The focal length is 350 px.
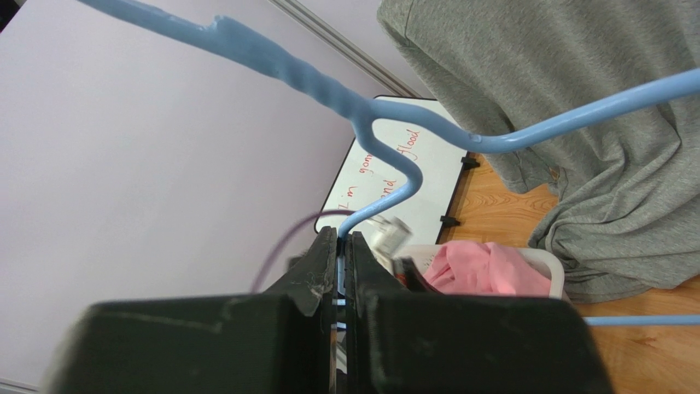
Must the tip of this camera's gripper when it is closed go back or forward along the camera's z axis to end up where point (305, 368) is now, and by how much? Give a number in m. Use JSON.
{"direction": "back", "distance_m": 0.100}

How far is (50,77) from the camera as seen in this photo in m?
0.707

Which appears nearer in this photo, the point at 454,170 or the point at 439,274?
the point at 439,274

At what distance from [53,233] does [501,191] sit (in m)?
0.897

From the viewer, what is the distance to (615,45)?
327mm

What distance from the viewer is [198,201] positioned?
818 mm

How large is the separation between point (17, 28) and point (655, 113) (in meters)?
1.045

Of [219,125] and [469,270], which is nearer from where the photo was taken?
[469,270]

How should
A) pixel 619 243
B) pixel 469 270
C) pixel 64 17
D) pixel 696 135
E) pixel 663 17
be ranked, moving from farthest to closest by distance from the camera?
1. pixel 64 17
2. pixel 469 270
3. pixel 619 243
4. pixel 696 135
5. pixel 663 17

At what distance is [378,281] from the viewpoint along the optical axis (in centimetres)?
8.7

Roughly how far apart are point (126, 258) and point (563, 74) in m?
0.849

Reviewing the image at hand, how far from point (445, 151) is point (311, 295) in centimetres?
77.9

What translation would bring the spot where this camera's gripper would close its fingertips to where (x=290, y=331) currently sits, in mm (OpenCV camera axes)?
(-5, -2, -111)

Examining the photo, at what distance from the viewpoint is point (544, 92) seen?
402 millimetres

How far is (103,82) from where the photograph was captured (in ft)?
2.444

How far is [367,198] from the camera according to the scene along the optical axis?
833 millimetres

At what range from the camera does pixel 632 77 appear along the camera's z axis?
1.116ft

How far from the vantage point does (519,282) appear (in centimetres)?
42.6

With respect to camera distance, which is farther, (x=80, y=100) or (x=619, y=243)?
(x=80, y=100)

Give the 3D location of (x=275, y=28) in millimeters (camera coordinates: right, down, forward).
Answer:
(-180, -430, 901)

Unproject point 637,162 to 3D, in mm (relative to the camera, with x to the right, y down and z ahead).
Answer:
(351, -40, 419)

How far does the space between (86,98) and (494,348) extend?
0.921 meters

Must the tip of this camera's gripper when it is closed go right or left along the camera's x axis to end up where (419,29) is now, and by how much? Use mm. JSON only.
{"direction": "right", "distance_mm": 81}

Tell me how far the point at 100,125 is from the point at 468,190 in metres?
0.799

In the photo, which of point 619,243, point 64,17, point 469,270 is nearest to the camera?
point 619,243

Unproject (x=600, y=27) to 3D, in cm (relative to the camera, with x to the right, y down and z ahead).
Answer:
(23.8, -15.8, 32.6)

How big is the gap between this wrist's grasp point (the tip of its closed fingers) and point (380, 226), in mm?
281
